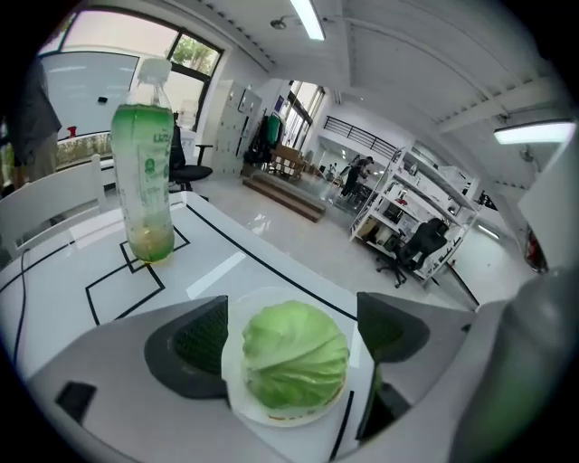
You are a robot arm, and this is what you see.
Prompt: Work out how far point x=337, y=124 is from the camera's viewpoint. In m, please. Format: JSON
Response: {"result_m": 4.1}

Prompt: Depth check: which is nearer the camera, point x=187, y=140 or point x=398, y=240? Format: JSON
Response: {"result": "point x=187, y=140"}

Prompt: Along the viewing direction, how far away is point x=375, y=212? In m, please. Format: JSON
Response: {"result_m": 2.2}

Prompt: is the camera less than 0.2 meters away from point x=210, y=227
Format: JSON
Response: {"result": false}

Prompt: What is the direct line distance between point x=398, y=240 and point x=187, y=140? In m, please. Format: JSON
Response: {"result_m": 3.7}

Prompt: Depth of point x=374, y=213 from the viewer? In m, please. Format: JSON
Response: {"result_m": 2.2}

